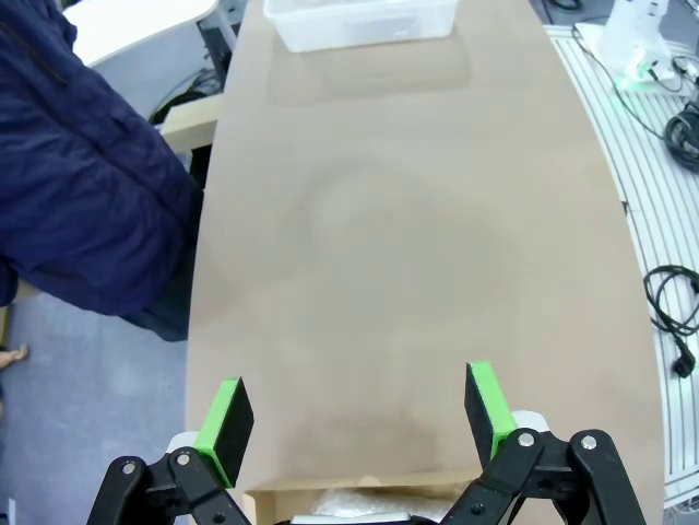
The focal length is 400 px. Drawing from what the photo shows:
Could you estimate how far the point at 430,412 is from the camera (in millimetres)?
414

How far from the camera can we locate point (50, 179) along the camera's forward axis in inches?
15.57

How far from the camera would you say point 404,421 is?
415 millimetres

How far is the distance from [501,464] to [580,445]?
0.071 feet

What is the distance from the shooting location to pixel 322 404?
0.434m

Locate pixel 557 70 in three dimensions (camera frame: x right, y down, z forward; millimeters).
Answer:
(345, -335, 551)

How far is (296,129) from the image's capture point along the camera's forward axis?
571mm

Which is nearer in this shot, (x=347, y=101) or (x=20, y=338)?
(x=347, y=101)

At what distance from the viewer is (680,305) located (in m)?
0.517

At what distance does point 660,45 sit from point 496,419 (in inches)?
39.13

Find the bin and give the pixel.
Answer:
[359,21]

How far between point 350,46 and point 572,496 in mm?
697

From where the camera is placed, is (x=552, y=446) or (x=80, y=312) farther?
(x=80, y=312)

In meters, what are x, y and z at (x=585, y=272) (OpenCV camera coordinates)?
(0.291, 0.005, 0.438)

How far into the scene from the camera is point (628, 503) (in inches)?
2.44

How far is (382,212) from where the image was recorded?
504 mm

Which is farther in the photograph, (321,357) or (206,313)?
(206,313)

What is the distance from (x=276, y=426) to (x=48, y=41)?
588mm
